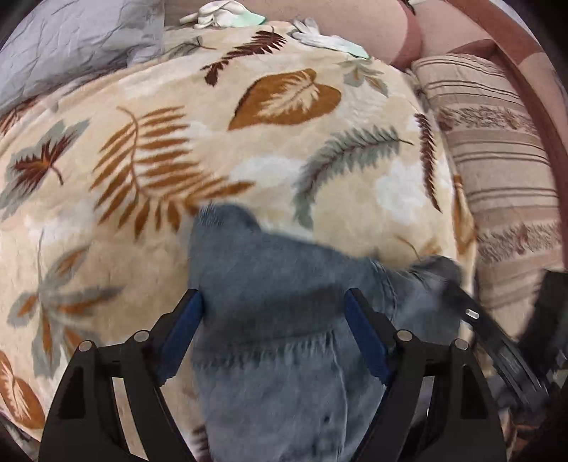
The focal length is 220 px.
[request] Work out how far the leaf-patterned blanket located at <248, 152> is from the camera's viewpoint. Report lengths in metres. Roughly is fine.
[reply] ~0.20 metres
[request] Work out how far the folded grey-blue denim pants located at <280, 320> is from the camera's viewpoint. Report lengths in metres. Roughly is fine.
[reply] ~0.11 metres
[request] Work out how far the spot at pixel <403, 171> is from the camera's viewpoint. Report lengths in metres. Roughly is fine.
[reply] ~0.26 metres
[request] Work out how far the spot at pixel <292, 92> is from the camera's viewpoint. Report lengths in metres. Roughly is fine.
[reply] ~0.24 metres
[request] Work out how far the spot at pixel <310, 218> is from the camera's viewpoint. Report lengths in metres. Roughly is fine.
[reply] ~0.20 metres
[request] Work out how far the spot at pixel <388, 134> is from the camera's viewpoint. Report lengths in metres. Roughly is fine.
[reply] ~0.28 metres
